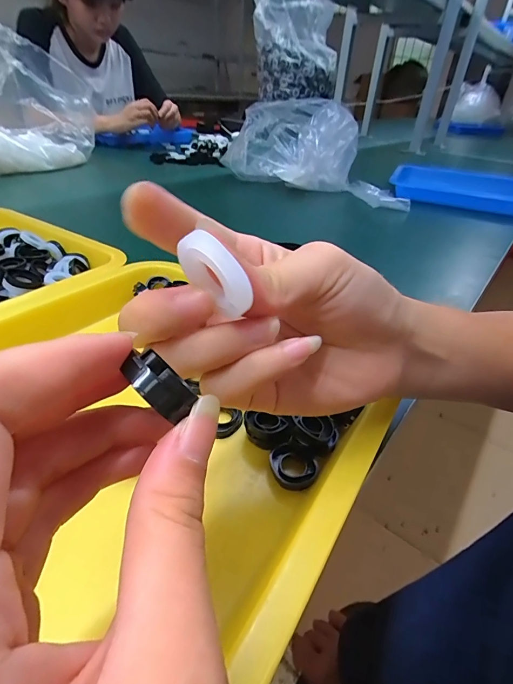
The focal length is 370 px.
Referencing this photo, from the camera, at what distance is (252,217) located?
2.667 ft

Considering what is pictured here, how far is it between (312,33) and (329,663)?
80.36 inches

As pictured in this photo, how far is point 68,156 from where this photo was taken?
0.781 m

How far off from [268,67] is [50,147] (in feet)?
3.395

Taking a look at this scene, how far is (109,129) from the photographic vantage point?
3.251 feet

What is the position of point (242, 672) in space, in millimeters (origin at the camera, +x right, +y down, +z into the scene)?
(-4, 108, 121)

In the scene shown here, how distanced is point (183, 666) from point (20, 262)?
37.9 cm

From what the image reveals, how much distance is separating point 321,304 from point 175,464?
0.077m

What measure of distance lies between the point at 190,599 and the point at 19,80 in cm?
102.0

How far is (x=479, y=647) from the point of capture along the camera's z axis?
0.228m

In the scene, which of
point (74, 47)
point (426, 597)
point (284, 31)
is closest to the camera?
point (426, 597)

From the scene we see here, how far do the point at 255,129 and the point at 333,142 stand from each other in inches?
6.66

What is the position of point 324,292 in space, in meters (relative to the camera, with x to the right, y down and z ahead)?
(0.024, -0.018, 0.134)

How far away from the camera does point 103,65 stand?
1.182 m

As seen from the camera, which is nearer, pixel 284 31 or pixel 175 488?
pixel 175 488

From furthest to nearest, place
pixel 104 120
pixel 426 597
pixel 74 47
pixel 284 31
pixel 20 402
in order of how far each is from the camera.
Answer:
pixel 284 31 > pixel 74 47 > pixel 104 120 > pixel 426 597 > pixel 20 402

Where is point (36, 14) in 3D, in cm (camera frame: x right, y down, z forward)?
(-59.9, -89.3, 101.7)

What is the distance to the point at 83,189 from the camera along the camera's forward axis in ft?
2.418

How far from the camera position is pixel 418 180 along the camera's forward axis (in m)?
0.924

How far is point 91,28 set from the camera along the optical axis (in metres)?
1.034

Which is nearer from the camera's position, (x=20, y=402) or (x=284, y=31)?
(x=20, y=402)

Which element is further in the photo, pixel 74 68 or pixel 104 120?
pixel 74 68

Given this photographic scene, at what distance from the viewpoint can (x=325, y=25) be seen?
5.160 feet
